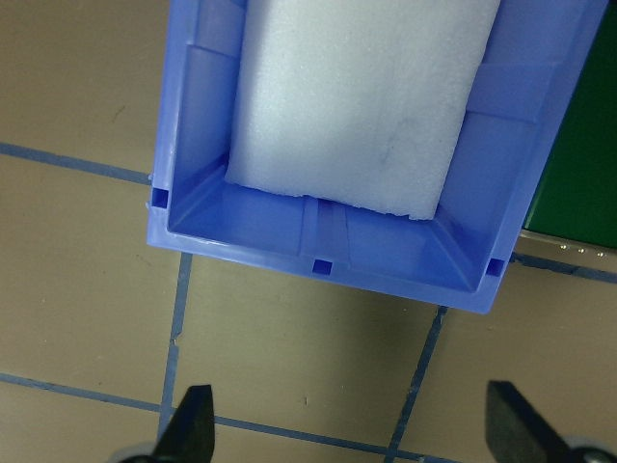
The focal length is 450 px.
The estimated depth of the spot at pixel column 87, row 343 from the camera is 0.42 metres.
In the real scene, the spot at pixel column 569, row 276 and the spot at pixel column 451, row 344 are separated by 0.12 metres, point to point.
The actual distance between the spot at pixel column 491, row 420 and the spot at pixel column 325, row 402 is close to 0.32 metres.
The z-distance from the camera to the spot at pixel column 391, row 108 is 0.32 metres.
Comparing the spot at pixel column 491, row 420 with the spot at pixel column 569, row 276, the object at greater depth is the spot at pixel column 569, row 276.
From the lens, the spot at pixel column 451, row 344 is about 0.42 metres away.
